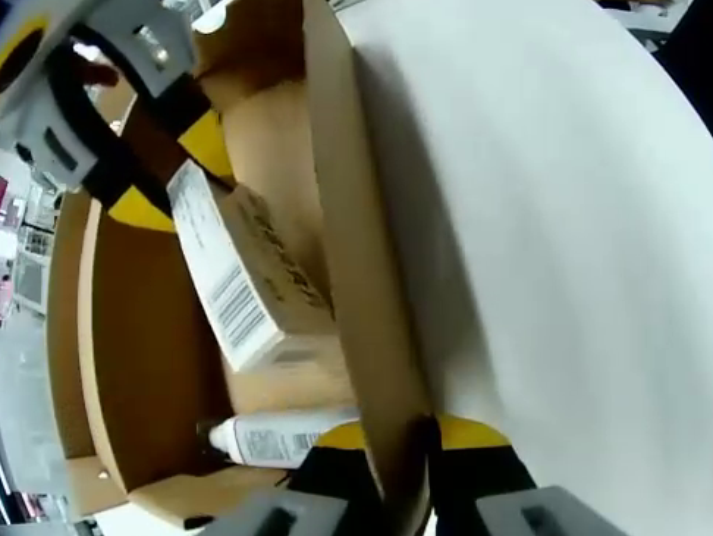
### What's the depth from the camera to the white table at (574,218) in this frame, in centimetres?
12.5

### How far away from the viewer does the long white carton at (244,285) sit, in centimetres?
10.9

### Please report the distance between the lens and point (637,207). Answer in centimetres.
11.0

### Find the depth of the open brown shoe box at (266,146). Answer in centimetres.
20.9

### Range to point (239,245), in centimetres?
12.1

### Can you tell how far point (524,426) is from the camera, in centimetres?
11.6

